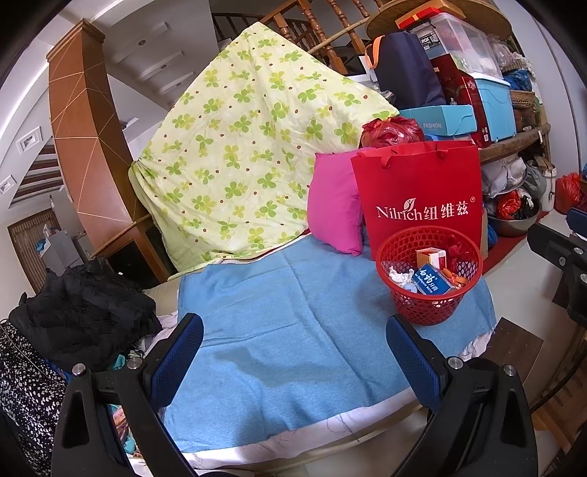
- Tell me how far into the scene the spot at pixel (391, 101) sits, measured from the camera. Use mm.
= 700
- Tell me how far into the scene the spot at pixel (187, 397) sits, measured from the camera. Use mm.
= 453
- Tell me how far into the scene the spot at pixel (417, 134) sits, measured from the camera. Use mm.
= 572
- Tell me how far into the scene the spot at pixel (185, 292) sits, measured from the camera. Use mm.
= 899
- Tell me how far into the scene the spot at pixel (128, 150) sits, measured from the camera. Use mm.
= 1106
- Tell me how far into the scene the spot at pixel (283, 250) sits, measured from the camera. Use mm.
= 1033
